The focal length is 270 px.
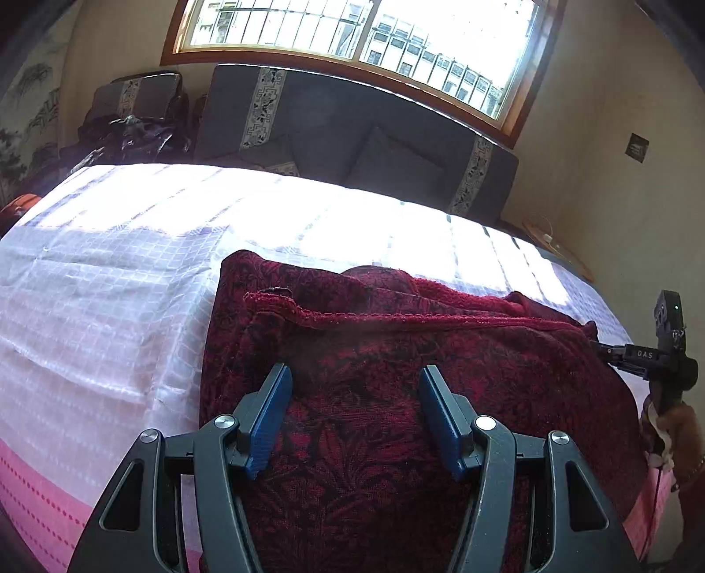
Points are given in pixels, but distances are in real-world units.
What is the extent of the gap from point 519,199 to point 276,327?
180.2 cm

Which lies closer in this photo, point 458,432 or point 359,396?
point 458,432

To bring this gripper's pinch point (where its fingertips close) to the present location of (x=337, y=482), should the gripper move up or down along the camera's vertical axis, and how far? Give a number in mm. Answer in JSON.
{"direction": "down", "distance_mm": 37}

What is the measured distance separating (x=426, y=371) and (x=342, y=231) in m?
0.231

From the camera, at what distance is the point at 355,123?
952mm

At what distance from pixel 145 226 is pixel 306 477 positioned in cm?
27.5

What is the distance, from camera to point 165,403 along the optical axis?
10.4cm

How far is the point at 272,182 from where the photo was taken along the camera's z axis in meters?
0.352

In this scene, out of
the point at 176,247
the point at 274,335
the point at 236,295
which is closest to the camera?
the point at 274,335

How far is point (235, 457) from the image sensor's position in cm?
6.3

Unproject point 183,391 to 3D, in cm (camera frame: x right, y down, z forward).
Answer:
(-9.0, 5.0, 11.5)

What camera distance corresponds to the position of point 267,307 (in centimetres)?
11.0

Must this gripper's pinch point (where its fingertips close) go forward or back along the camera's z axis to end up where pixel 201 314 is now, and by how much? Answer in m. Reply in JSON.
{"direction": "forward", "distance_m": 0.024}

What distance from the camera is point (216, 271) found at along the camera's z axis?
0.613 ft

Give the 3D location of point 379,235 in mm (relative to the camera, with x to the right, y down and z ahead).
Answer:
(32, -76, 329)

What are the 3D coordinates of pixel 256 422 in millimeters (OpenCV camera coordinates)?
(-30, 40, 74)

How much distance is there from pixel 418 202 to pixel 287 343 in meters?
1.137

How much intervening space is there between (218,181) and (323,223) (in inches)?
6.78

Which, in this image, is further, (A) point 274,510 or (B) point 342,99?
(B) point 342,99

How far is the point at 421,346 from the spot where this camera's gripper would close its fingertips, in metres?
0.036

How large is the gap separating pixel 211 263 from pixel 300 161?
99.1 cm

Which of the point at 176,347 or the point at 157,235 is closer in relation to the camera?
the point at 176,347

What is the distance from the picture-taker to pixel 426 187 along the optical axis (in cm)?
108.1

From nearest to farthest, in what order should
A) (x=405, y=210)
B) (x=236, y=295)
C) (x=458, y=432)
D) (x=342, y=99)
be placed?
(x=458, y=432), (x=236, y=295), (x=405, y=210), (x=342, y=99)

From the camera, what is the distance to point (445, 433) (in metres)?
0.078

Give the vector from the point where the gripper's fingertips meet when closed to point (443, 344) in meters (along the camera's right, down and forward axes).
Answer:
(0.048, -0.009, 0.004)

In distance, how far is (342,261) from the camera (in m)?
0.263
